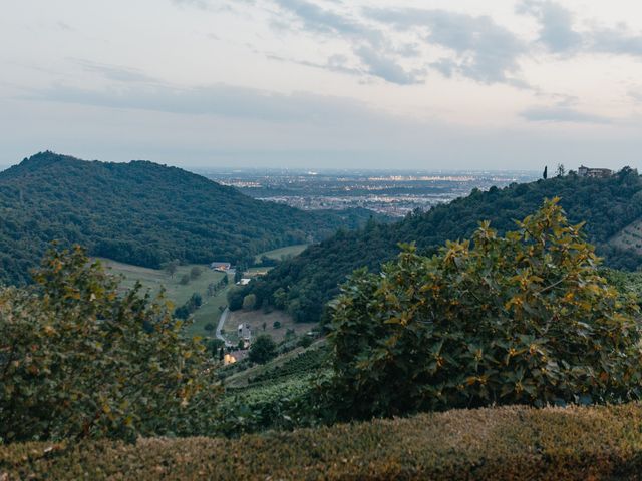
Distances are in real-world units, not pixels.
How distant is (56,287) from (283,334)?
66239 millimetres

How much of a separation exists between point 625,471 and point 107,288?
5.48 meters

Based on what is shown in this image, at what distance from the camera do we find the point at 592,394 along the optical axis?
541 cm

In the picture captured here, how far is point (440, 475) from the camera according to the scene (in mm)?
3736

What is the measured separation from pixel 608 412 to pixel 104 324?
17.4 ft

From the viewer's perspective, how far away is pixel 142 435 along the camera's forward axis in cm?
488

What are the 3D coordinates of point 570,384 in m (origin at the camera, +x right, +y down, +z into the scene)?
(2.58, 1.49, 5.12)

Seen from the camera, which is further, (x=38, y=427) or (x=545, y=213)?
(x=545, y=213)

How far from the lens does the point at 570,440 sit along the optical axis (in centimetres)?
407

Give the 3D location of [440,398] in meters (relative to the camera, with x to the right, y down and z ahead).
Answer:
(1.22, 1.61, 5.03)

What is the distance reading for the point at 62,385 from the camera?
14.7 feet

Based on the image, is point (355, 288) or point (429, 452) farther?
point (355, 288)

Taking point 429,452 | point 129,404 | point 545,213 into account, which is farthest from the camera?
point 545,213

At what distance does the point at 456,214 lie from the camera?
245ft

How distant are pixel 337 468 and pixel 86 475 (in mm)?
1809

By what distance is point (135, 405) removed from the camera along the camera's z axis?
5.00 m

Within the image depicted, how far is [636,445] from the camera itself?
4043 mm

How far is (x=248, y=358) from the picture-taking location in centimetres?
4997

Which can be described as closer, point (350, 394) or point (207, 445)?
point (207, 445)

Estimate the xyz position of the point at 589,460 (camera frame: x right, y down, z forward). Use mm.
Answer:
(2144, 1759, 3951)

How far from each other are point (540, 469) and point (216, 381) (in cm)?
411

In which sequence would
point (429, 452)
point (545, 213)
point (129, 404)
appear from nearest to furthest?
point (429, 452) < point (129, 404) < point (545, 213)

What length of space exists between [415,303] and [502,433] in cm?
170
